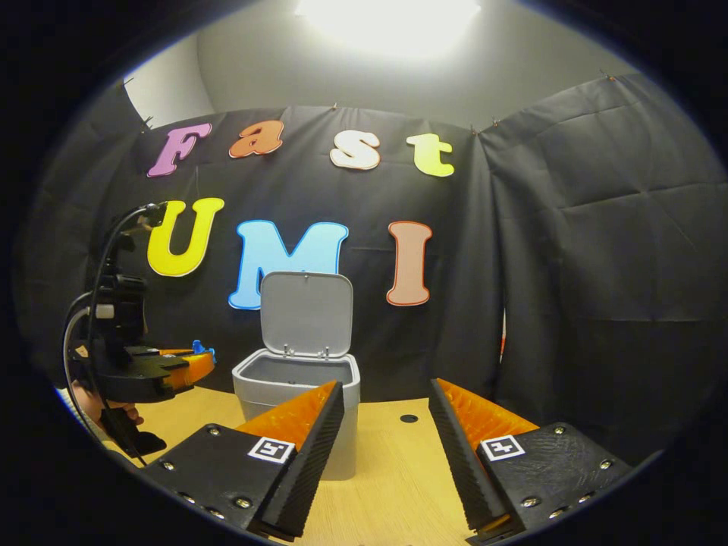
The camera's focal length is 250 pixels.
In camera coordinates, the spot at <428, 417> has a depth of 60.1 centimetres.
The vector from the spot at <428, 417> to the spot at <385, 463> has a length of 28.2 centimetres.
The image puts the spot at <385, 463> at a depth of 36.9 centimetres.
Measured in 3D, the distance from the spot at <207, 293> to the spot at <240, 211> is 30.8 centimetres.
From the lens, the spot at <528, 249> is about 63.6 centimetres away.
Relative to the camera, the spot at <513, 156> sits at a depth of 70.0 centimetres.
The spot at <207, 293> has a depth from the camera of 63.3 centimetres.
